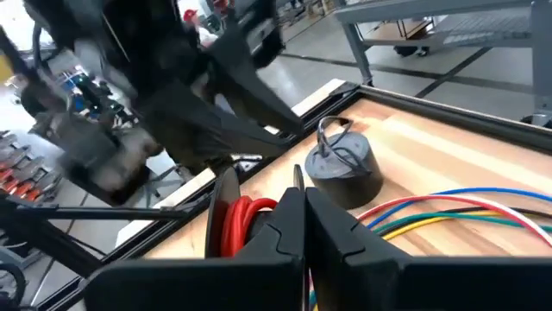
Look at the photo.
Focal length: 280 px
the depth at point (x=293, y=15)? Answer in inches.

Roughly 203.8 in.

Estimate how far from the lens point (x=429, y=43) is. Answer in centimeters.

I'd say 144.8 cm.

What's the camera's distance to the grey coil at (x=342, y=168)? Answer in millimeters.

Estimated at 396 mm.

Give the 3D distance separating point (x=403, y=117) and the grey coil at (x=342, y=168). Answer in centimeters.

Roughly 23.0 cm in a straight line.

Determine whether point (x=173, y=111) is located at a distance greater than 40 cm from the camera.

no

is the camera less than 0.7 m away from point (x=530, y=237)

yes

